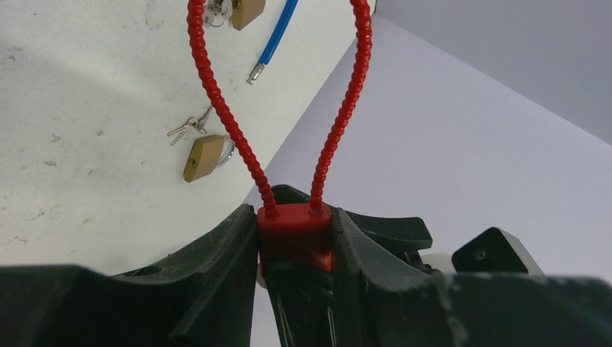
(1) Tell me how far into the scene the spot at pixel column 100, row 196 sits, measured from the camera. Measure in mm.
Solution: About 323mm.
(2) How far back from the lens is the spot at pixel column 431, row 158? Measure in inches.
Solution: It's roughly 30.2in from the lens.
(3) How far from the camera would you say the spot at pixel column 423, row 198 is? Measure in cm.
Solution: 76.0cm, roughly.
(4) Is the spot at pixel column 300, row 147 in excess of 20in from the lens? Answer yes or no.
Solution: yes
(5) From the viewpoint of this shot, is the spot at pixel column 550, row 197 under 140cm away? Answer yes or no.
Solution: yes
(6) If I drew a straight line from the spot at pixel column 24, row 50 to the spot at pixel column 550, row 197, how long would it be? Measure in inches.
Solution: Approximately 36.8in.
